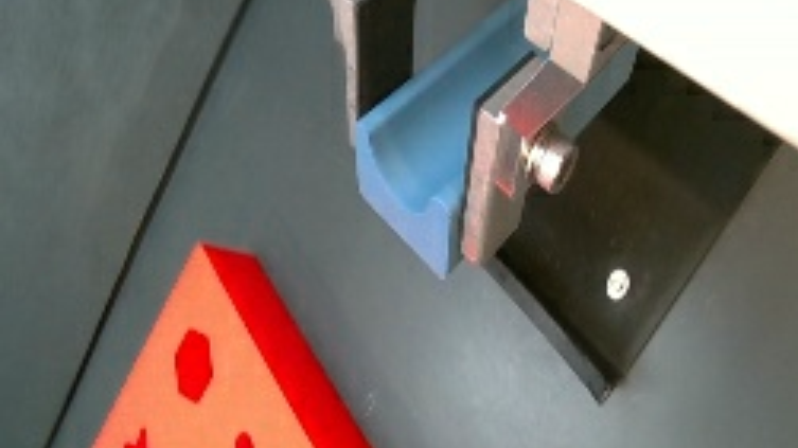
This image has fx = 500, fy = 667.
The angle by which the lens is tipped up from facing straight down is 29°.
